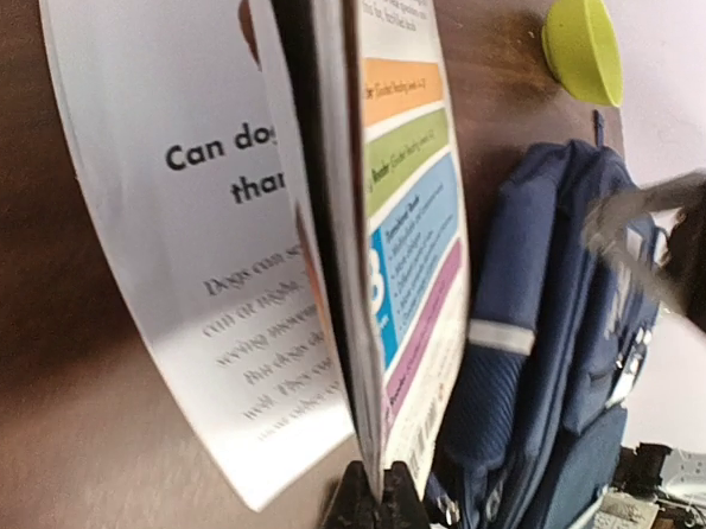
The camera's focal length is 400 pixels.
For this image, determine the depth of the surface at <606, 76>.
11.5 in
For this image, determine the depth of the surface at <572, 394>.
8.1 in
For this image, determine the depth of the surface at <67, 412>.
3.7 in
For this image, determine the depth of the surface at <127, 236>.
4.1 in
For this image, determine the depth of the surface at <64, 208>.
3.6 in
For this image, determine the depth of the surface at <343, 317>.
2.7 in
